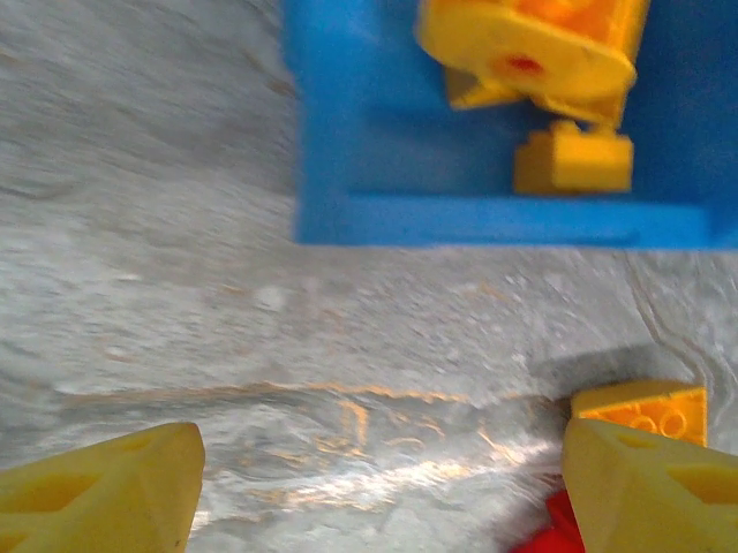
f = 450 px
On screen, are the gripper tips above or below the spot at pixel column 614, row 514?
above
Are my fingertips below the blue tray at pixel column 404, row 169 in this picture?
yes
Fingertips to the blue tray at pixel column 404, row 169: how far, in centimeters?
12.2 cm
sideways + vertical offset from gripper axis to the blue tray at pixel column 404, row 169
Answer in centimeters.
right: 0.9 cm, up: 3.2 cm
